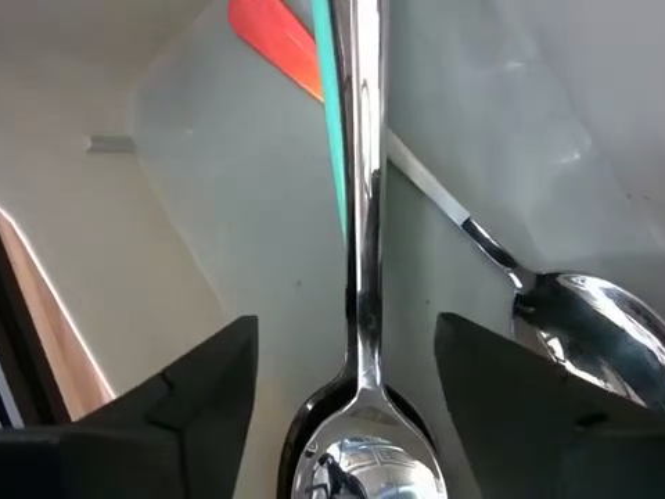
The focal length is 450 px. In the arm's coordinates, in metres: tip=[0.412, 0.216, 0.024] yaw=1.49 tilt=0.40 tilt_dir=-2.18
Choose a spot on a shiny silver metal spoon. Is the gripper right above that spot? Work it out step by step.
Shiny silver metal spoon: at (355, 277)
Going straight down, the gripper lands at: (351, 328)
Gap right in the picture ≈ 0.001 m
Gap up in the picture ≈ 0.013 m
Picture right, in the arm's axes = (cos(yaw), sin(yaw)) = (cos(1.49), sin(1.49)) = (0.081, 0.997)
Picture up, in the arm's axes = (-sin(yaw), cos(yaw)) = (-0.997, 0.081)
Move = gap right × picture right + gap up × picture up = 0.001 × (0.081, 0.997) + 0.013 × (-0.997, 0.081) = (-0.013, 0.002) m
New position = tip + move = (0.412, 0.216) + (-0.013, 0.002) = (0.399, 0.218) m
Distance to move = √((-0.013)² + 0.002²) = 0.013 m
Lined up (within 0.02 m)? 0.013 < 0.02, so yes
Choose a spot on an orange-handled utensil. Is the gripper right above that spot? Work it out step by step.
Orange-handled utensil: at (275, 33)
Going straight down, the gripper lands at: (351, 328)
Gap right in the picture ≈ -0.030 m
Gap up in the picture ≈ 0.079 m
Picture right, in the arm's axes = (cos(yaw), sin(yaw)) = (cos(1.49), sin(1.49)) = (0.081, 0.997)
Picture up, in the arm's axes = (-sin(yaw), cos(yaw)) = (-0.997, 0.081)
Move = gap right × picture right + gap up × picture up = -0.030 × (0.081, 0.997) + 0.079 × (-0.997, 0.081) = (-0.081, -0.024) m
New position = tip + move = (0.412, 0.216) + (-0.081, -0.024) = (0.331, 0.192) m
Distance to move = √((-0.081)² + (-0.024)²) = 0.084 m
Lined up (within 0.02 m)? 0.084 ≥ 0.02, so no
